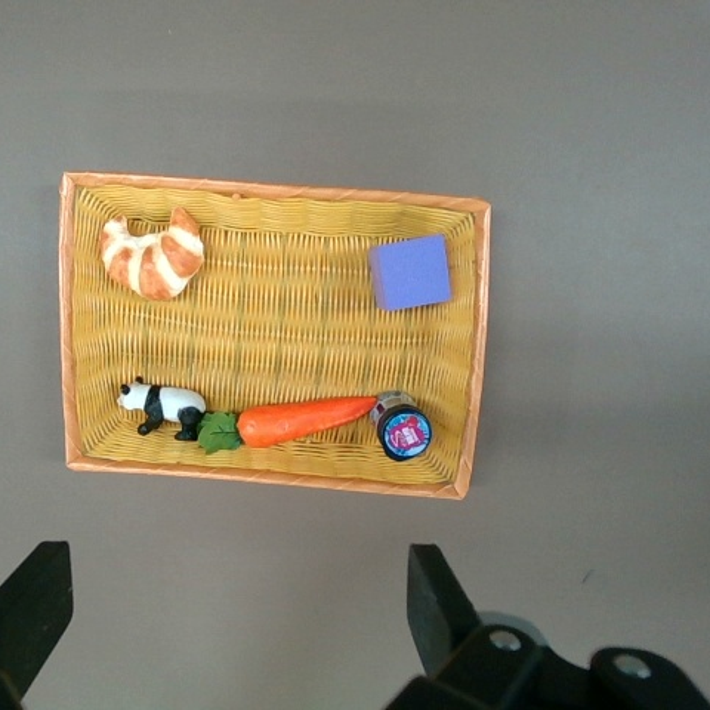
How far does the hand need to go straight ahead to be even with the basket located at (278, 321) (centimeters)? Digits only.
43.8
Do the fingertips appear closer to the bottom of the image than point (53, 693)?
no
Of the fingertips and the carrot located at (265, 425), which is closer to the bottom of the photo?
the fingertips
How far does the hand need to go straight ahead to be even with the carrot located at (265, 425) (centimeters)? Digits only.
41.4
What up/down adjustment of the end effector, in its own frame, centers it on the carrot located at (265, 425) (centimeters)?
down 3.9
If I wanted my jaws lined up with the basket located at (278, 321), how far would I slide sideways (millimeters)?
right 13
